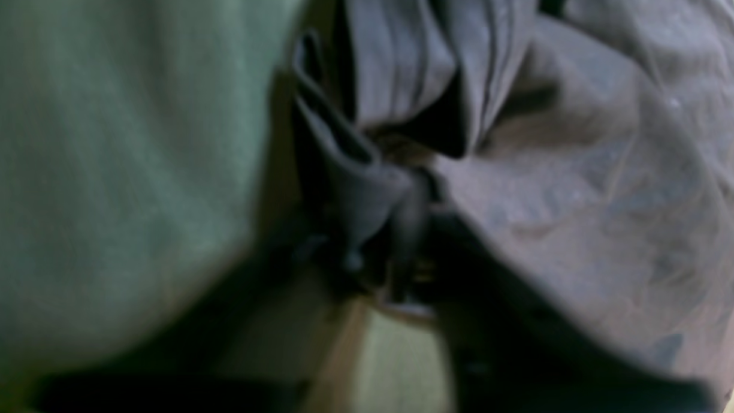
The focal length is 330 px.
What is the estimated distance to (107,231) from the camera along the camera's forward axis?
0.093m

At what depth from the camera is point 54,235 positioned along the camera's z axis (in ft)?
0.289

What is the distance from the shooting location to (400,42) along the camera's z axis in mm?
103

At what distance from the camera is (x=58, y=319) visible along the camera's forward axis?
0.297 ft

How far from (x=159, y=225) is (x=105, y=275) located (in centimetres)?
2.0

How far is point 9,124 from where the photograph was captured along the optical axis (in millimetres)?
82

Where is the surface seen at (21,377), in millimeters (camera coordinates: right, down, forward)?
(-94, 46, 88)

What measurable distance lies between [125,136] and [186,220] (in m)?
0.028

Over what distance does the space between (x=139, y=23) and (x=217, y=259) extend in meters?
0.070

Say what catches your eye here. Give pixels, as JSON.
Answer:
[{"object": "t-shirt", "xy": [554, 169]}]

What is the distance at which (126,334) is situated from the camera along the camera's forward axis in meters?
0.097

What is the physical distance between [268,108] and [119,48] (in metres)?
0.041

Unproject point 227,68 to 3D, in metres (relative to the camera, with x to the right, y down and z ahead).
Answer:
(-0.042, -0.042, 0.100)

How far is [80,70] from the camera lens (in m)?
0.086

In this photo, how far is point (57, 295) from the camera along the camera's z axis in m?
0.090
